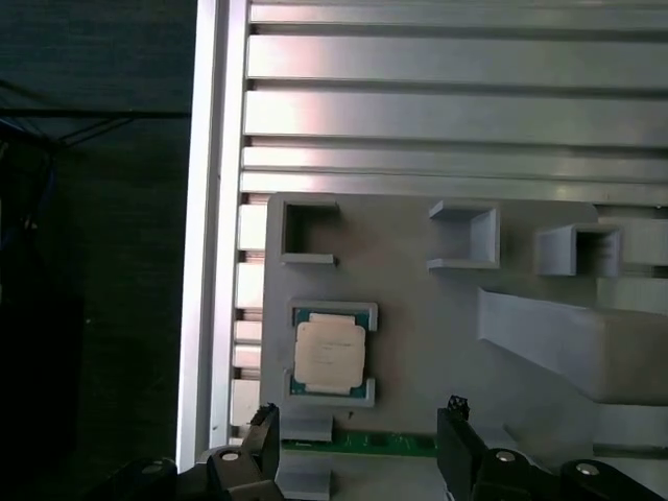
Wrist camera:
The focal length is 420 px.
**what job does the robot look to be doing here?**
Picking up or placing a green circuit board in a grey fixture

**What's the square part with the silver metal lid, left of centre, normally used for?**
It looks like a computer processor, which runs a computer's instructions and calculations.

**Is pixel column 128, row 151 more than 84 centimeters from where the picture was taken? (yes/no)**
yes

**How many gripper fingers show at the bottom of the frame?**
Two

